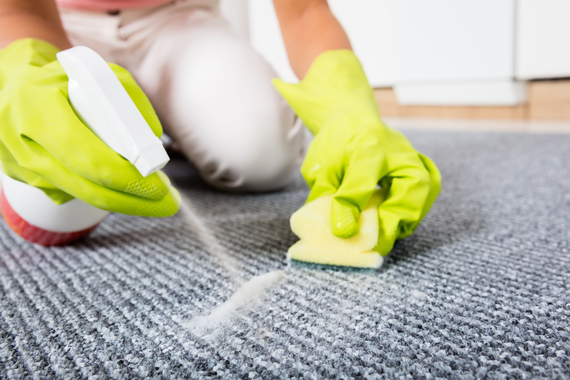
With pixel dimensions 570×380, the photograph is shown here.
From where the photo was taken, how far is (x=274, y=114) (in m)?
0.73

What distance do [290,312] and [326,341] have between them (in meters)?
0.05

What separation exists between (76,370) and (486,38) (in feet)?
5.08

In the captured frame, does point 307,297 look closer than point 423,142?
Yes

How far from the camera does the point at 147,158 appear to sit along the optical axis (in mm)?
324

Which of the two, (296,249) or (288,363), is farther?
(296,249)

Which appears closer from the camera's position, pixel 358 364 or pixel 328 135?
pixel 358 364

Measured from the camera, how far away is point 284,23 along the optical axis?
0.63m

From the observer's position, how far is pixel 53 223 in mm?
486

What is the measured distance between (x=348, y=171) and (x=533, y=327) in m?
0.19

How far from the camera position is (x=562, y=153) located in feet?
2.84

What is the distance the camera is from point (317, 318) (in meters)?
0.33

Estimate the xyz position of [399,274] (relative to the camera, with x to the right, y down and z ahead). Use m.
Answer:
(0.10, 0.08, 0.40)

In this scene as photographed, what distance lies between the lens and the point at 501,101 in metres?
1.51

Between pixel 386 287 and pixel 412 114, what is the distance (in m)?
1.56

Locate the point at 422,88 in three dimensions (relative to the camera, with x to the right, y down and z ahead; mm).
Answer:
(533, -394, 1731)

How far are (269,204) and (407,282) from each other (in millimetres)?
327

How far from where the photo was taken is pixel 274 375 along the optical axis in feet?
0.89

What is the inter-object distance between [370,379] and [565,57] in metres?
1.41

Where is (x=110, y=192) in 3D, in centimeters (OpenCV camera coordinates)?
(-14, 0, 37)

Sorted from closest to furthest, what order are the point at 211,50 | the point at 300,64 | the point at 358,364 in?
the point at 358,364
the point at 300,64
the point at 211,50

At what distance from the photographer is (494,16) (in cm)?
144

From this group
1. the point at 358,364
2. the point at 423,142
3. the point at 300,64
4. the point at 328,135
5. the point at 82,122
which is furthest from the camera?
the point at 423,142
